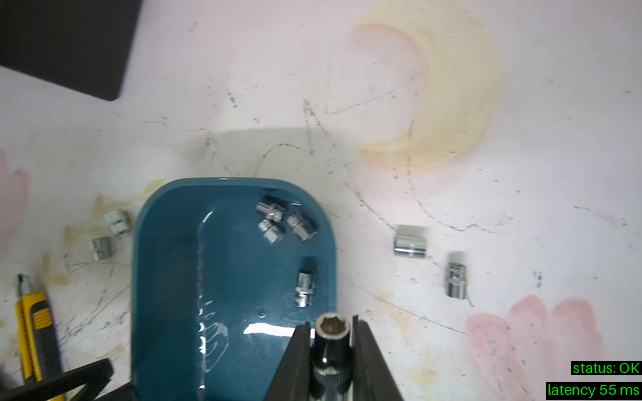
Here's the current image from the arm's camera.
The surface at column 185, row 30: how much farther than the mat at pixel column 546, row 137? 2.5 inches.
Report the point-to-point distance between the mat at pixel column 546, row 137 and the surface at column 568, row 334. 6.2 inches.
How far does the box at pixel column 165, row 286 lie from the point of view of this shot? 8.9 inches.
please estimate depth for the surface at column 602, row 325 7.7 inches.
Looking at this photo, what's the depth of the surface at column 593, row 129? 7.6 inches.
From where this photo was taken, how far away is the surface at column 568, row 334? 7.9 inches.
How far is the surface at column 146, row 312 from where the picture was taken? 8.3 inches.
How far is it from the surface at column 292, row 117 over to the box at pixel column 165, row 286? 7.5 inches.
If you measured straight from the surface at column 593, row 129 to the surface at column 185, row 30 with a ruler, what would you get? 15.6 inches.
